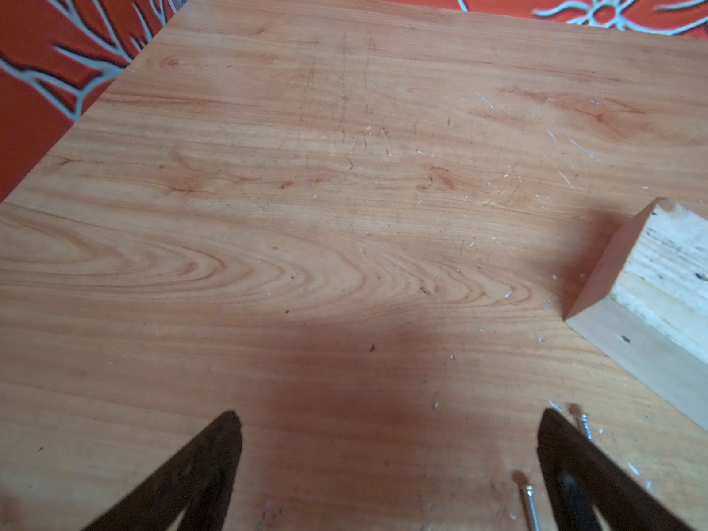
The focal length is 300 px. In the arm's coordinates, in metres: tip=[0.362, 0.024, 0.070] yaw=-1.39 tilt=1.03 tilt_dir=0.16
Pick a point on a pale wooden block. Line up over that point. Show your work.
Pale wooden block: pixel (705, 313)
Going straight down, the gripper lands at: (385, 434)
Error right in the image ≈ 0.145 m
Error up in the image ≈ 0.044 m
Image right, in the arm's axes = (cos(yaw), sin(yaw)) = (cos(-1.39), sin(-1.39)) = (0.180, -0.984)
Image up, in the arm's axes = (-sin(yaw), cos(yaw)) = (0.984, 0.180)
Move = error right * image right + error up * image up = 0.145 * (0.180, -0.984) + 0.044 * (0.984, 0.180) = (0.069, -0.135) m
New position = tip + move = (0.362, 0.024) + (0.069, -0.135) = (0.431, -0.111) m
Length of the move = sqrt(0.069^2 + (-0.135)^2) = 0.152 m
Lined up before the move (within 0.02 m)? 0.152 >= 0.02, so no
